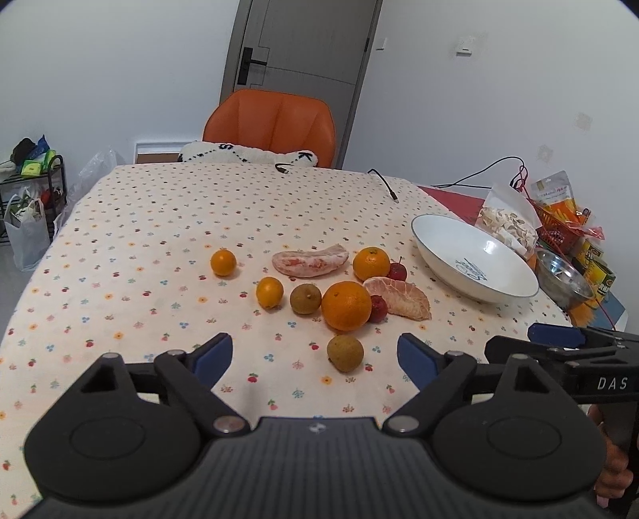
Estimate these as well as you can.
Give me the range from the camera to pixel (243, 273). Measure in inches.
11.3 in
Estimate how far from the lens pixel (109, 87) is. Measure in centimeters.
115.1 cm
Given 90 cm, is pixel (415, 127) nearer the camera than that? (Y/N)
N
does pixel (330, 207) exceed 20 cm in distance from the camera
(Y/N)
Y
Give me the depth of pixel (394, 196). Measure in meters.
0.583 m
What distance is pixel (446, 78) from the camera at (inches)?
43.1 in
